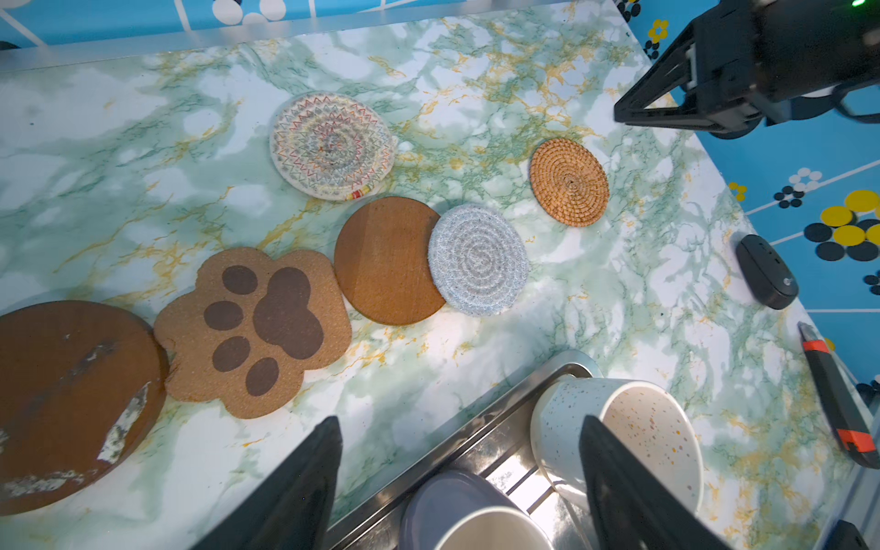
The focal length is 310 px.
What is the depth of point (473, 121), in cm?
35.1
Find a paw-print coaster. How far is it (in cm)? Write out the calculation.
Position in the image: (261, 325)
Edge pixels: (235, 248), (269, 412)
Size in the image = √((269 - 235)² + (412 - 248)²) = 167 px
Real size ≈ 11.8 cm
Depth = focal length · real size / size in the image = 310 · 11.8 / 167 = 21.9 cm
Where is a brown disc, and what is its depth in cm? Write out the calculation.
Position in the image: (380, 262)
Edge pixels: (384, 198), (392, 325)
Size in the image = √((392 - 384)² + (325 - 198)²) = 127 px
Real size ≈ 10.7 cm
Depth = focal length · real size / size in the image = 310 · 10.7 / 127 = 26.1 cm
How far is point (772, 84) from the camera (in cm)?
18.5
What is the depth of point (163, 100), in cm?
25.6
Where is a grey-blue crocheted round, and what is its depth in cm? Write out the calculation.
Position in the image: (478, 260)
Edge pixels: (463, 205), (492, 314)
Size in the image = √((492 - 463)² + (314 - 205)²) = 113 px
Real size ≈ 10.1 cm
Depth = focal length · real size / size in the image = 310 · 10.1 / 113 = 27.7 cm
